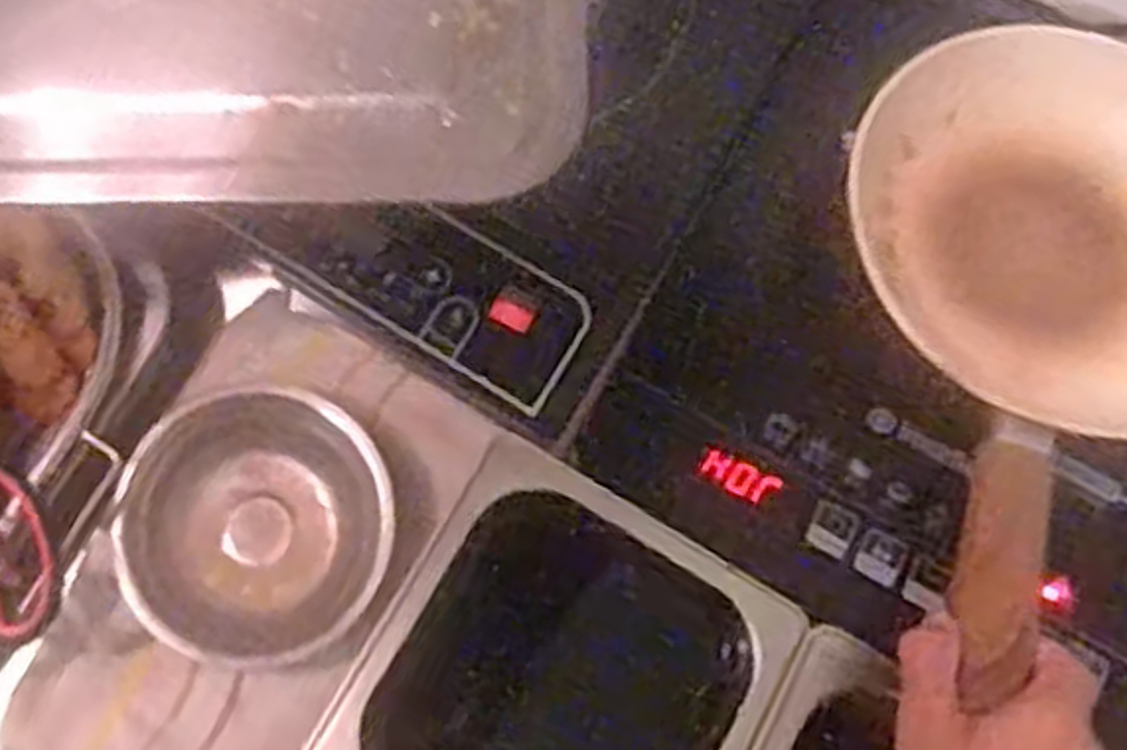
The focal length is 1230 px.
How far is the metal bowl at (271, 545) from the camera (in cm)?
60.0
